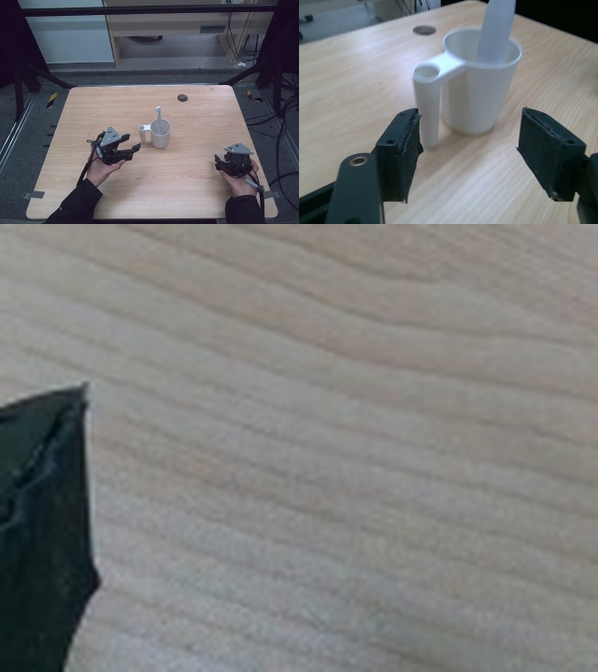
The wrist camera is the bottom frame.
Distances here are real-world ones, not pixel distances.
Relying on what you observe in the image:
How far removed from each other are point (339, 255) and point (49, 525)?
3.59 inches

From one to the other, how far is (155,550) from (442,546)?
0.138ft

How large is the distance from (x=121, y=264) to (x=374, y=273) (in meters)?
0.043

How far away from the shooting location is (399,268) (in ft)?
0.532

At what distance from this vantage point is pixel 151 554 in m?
0.130

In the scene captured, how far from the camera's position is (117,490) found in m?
0.133

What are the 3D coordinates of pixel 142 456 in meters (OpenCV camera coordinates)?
(-0.023, 0.001, 0.136)

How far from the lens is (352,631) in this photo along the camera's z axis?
0.130 metres

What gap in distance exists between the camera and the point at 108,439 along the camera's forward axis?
0.447 feet

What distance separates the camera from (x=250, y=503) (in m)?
0.136

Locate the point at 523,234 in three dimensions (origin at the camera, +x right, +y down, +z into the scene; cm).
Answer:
(4.2, -4.0, 17.2)

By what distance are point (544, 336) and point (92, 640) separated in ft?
0.300

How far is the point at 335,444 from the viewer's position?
0.143m

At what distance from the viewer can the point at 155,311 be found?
14.8cm

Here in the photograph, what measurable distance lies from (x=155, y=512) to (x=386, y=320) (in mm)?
52

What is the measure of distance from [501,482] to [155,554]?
5.5 cm

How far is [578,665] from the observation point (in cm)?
13.4

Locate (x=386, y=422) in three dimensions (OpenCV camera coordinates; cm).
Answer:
(1.4, -0.4, 14.7)
